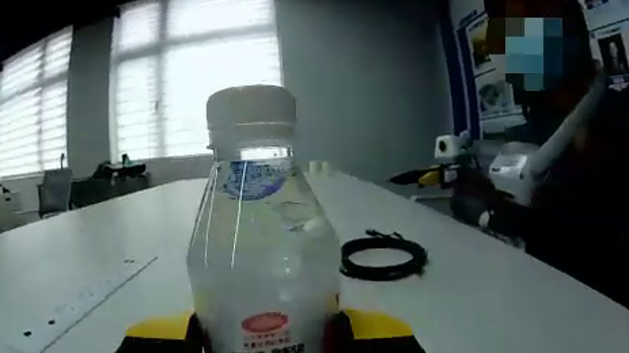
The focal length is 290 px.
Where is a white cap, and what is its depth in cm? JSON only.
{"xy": [252, 103], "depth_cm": 8.7}
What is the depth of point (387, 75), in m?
2.30
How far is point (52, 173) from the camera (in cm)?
202.9
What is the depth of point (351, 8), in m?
2.27
